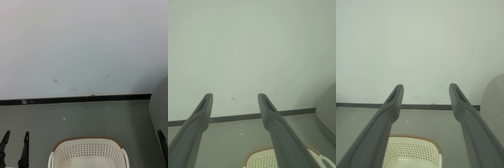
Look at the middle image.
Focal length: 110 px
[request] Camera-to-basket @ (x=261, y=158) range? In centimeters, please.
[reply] 42.7
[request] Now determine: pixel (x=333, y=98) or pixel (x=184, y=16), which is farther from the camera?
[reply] pixel (x=333, y=98)
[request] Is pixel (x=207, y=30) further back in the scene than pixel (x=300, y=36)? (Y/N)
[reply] N
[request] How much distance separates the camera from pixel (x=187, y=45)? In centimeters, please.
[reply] 47.1
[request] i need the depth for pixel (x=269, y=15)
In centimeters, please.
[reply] 48.5
